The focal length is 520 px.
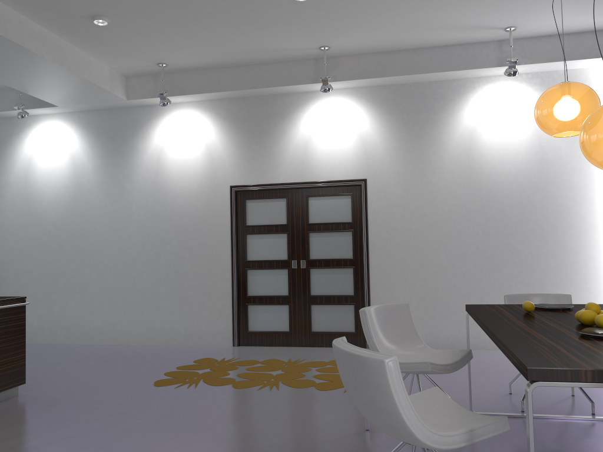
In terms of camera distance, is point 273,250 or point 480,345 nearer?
point 480,345

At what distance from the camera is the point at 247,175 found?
6714 mm

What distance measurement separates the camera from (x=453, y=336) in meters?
6.11

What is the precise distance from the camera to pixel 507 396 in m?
4.15

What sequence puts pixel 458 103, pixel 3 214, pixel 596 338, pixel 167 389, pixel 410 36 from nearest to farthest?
pixel 596 338 < pixel 167 389 < pixel 410 36 < pixel 458 103 < pixel 3 214

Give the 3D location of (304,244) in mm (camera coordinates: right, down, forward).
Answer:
(41, 232, 6543)

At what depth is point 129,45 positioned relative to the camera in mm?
5732

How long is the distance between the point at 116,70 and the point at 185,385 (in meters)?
4.02

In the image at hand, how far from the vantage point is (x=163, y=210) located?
6935 millimetres

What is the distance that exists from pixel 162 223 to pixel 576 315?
5351mm

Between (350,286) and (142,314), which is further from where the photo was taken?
(142,314)

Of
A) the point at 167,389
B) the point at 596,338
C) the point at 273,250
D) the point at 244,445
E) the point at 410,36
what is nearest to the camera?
the point at 596,338

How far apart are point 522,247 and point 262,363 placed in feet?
10.6

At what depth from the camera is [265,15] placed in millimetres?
5081

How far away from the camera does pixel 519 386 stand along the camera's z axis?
4449 mm

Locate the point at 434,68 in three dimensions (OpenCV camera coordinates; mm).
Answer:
(1524, -1807, 5992)

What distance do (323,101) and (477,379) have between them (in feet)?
12.2

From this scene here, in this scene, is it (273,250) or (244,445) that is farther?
(273,250)

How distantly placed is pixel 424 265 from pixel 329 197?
4.66ft

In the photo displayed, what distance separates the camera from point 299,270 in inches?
258

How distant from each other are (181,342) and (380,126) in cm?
376

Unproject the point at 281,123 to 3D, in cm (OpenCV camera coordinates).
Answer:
(-26, -131, 665)

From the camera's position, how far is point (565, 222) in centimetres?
592
